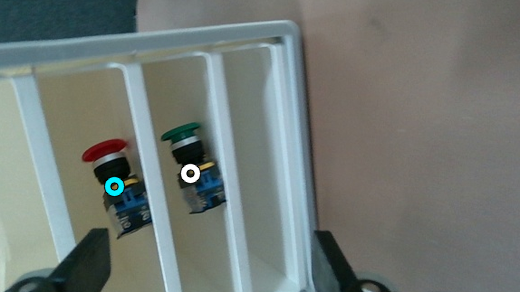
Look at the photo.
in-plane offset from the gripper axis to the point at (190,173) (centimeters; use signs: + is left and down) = (2.7, -0.2)
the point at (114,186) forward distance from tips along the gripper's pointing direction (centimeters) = 12.5
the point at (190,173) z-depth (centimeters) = 30.2
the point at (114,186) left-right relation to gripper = left
